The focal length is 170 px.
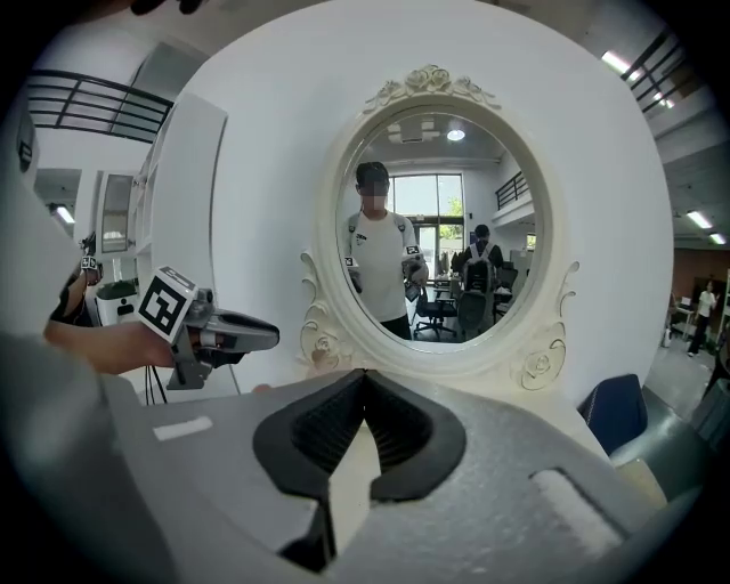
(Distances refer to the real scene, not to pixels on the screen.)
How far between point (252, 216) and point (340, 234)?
0.32 m

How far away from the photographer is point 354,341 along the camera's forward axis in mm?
388

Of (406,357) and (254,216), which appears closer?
(406,357)

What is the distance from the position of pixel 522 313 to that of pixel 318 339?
461mm

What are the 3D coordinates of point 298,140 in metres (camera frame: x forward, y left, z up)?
(0.360, 0.181, 0.404)

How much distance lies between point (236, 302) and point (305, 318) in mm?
347

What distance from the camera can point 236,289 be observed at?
538 mm

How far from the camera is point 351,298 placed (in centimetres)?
38.9

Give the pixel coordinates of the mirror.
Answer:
[446, 227]

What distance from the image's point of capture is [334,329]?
399 mm

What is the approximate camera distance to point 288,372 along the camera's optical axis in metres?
0.50

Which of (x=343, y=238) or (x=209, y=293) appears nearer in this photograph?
(x=209, y=293)

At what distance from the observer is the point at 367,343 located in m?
0.37

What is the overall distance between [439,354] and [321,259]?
0.34 meters

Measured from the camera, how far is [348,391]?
8.8 cm

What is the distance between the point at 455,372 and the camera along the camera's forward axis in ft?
1.06

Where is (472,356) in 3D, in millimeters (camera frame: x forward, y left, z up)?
(319, -227, -138)

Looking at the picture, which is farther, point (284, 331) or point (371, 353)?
point (284, 331)
